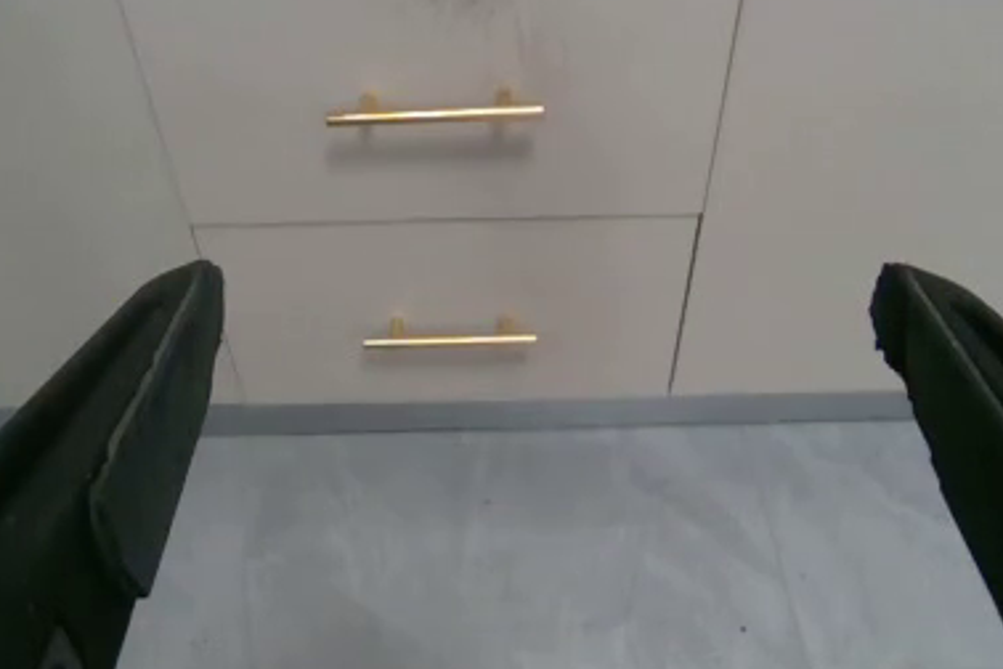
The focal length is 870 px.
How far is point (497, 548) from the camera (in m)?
0.829
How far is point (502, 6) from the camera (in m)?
0.589
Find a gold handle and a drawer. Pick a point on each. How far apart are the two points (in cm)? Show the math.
Gold handle: pixel (508, 338), depth ≈ 80.9 cm
Drawer: pixel (579, 19), depth ≈ 59.7 cm
Gap across the image ≈ 23.4 cm
Depth gap = 80.9 - 59.7 = 21.2 cm
Straight-line distance = √(gap across the image² + depth gap²) = √(23.4² + 21.2²) = 31.6 cm
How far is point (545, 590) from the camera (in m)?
0.809
